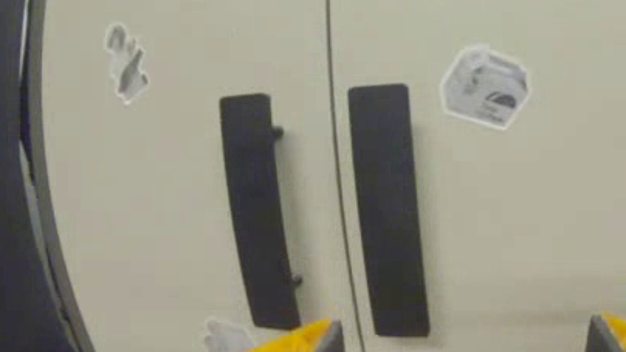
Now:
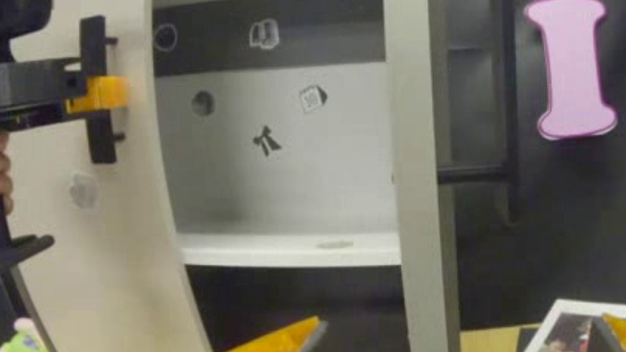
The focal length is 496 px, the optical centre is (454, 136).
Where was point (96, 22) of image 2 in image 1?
[256, 100]
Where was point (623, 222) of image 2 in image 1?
out of view
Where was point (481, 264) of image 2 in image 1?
out of view
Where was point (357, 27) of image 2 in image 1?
hidden
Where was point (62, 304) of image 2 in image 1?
out of view
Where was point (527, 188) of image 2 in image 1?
out of view
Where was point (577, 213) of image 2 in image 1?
out of view
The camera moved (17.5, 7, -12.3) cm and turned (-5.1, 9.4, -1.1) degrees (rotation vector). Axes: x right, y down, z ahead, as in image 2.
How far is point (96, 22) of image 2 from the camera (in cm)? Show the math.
Same point in image 1: (256, 100)
Lens distortion: too large to triangulate
Depth ≈ 34.2 cm
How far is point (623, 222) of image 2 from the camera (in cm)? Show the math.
Same point in image 1: out of view, so can't triangulate
Depth ≈ 99.5 cm
